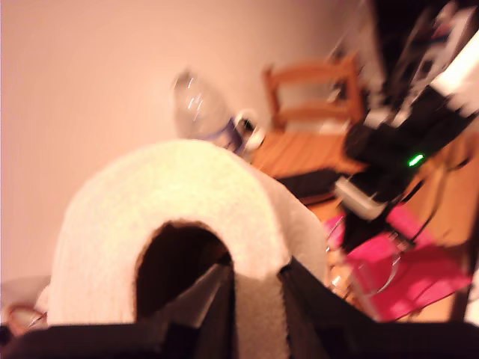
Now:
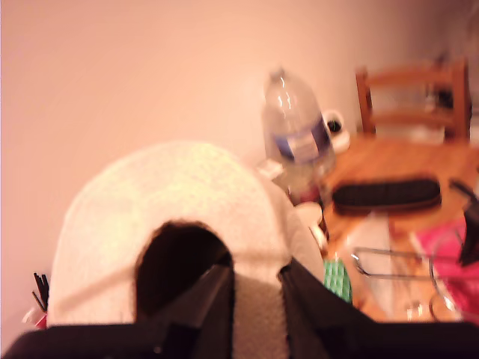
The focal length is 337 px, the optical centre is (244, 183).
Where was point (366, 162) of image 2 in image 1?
[279, 156]
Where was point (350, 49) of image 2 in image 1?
[255, 48]
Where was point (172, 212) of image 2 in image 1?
moved
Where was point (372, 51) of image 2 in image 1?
[275, 49]
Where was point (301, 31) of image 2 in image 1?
[204, 32]
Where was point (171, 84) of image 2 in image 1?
[67, 93]
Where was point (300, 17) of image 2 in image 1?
[201, 18]
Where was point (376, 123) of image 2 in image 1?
[286, 117]
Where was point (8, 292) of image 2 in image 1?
out of view
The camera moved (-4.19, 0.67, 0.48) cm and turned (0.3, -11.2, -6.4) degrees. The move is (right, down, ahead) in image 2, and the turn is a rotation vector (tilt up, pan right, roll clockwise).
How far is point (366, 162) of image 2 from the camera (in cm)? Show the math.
Same point in image 1: (279, 156)
Lens distortion: small
Corrected for the turn = (279, 156) rotated by (-0.3, 11.2, 6.4) degrees = (351, 165)
Parallax in x = 351 - 366 = -15 px
Pixels from centre = 351 - 244 = 107 px
Depth = (focal length * move right - pixels from centre * move ahead) / parallax = (337 * (-4.19) - 107 * 0.48) / (-15) = (-1412.03 - 51.36) / (-15) = -1463.39 / (-15) = 97.6 cm
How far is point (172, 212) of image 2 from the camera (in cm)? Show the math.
Same point in image 1: it moved, so can't triangulate
Depth by eye ≈ 10.9 cm
